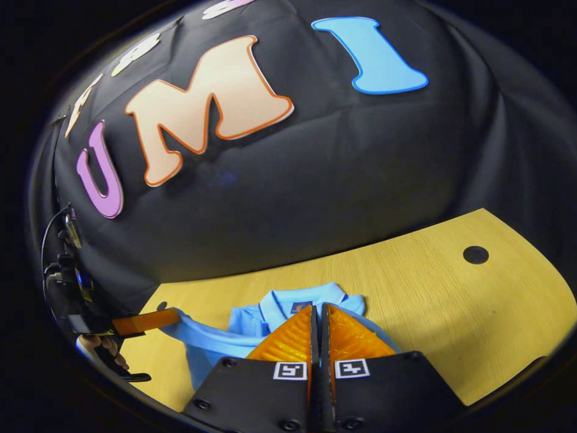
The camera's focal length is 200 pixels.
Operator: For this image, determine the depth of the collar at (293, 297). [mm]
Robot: 338
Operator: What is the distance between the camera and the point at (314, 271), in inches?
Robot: 15.4
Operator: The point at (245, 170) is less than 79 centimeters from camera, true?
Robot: yes
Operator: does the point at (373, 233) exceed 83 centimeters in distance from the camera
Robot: no
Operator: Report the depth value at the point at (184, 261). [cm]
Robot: 46.5
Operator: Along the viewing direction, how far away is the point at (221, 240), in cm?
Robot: 41.8
